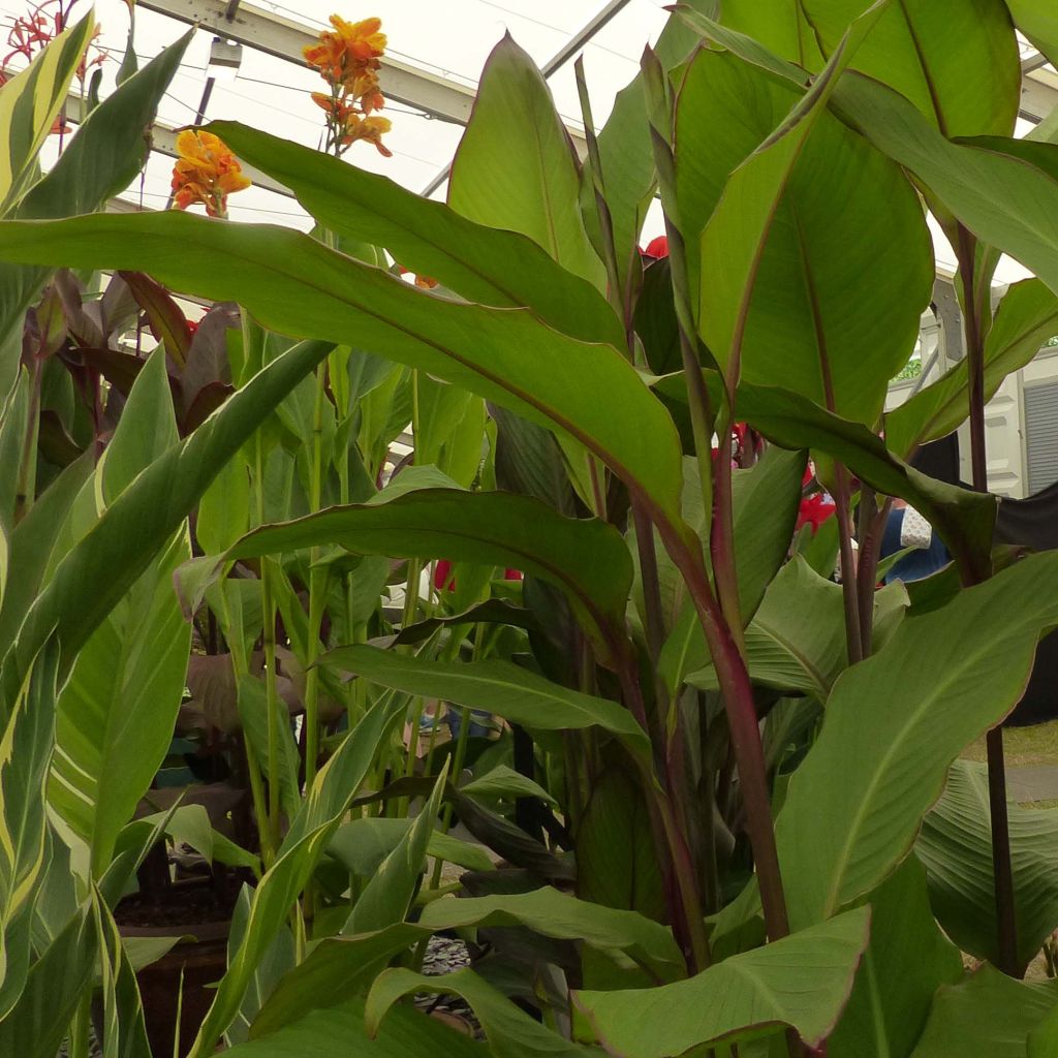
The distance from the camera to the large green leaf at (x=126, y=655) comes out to 1.62 m.
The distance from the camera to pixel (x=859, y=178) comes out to 1.56 m.
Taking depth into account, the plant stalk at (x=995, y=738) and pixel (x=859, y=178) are 0.56 m apart.
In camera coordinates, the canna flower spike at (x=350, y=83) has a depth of 2.33 m.
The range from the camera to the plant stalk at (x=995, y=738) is 1.63 m.
